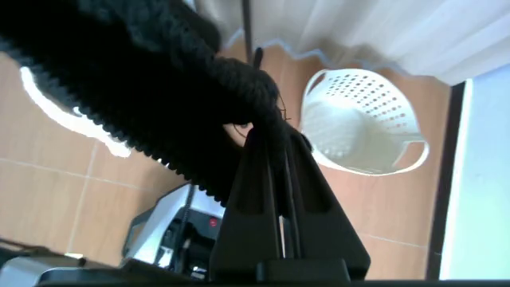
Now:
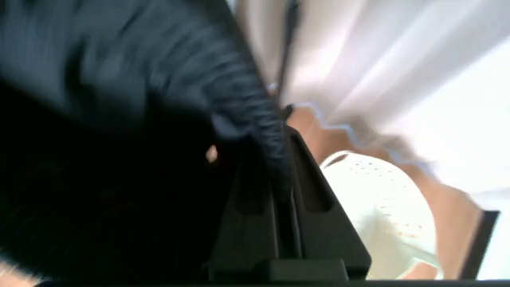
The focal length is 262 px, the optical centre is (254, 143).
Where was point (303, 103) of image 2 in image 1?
[269, 41]
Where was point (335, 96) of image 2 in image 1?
[297, 24]
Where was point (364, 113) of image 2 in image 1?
[328, 33]
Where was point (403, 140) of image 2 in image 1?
[369, 47]
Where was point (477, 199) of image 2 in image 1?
[444, 79]
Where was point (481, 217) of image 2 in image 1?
[451, 91]
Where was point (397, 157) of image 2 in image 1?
[368, 64]
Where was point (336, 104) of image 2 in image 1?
[301, 32]
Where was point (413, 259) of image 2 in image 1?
[404, 143]
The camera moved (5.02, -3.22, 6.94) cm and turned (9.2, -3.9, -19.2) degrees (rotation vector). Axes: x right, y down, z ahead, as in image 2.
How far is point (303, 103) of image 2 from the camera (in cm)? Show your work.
In image 1: (269, 41)
Lens distortion: small
With the camera's turn undone = (269, 41) rotated by (-9.2, 3.9, 19.2) degrees = (310, 98)
Disparity in x = 310 - 303 = 7 px, too small to triangulate
Depth by eye ≈ 121.8 cm
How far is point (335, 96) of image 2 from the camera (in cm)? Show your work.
In image 1: (297, 24)
Lens distortion: small
With the camera's turn undone = (297, 24) rotated by (-9.2, 3.9, 19.2) degrees = (341, 92)
Disparity in x = 341 - 335 = 6 px, too small to triangulate
Depth by eye ≈ 98.8 cm
